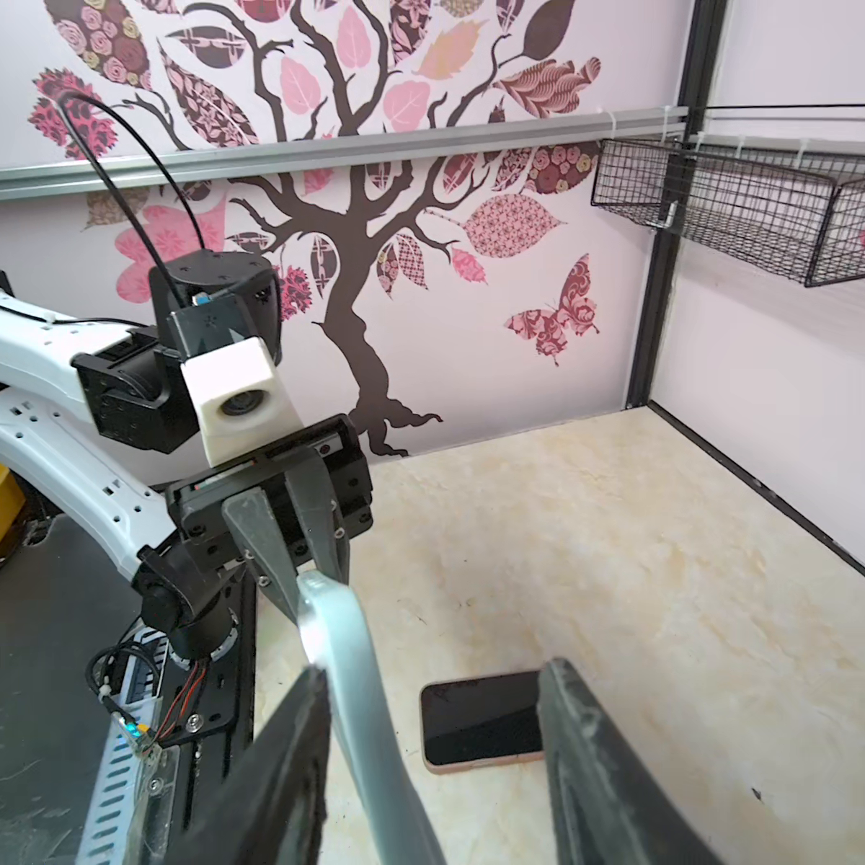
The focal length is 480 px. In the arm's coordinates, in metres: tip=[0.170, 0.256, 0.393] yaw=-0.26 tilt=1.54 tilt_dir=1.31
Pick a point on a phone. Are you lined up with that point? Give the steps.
Phone: at (479, 722)
Where the gripper would land if lowered vertically: below the image
Gap right in the image ≈ 0.046 m
Gap up in the image ≈ 0.205 m
Image right, in the arm's axes = (cos(yaw), sin(yaw)) = (cos(-0.26), sin(-0.26)) = (0.966, -0.257)
Image up, in the arm's axes = (-sin(yaw), cos(yaw)) = (0.257, 0.966)
Move = gap right × image right + gap up × image up = 0.046 × (0.966, -0.257) + 0.205 × (0.257, 0.966) = (0.097, 0.186) m
Goal = tip + move = (0.170, 0.256) + (0.097, 0.186) = (0.267, 0.442) m
Length of the move = √(0.097² + 0.186²) = 0.210 m
Lined up (within 0.02 m)? 0.210 ≥ 0.02, so no
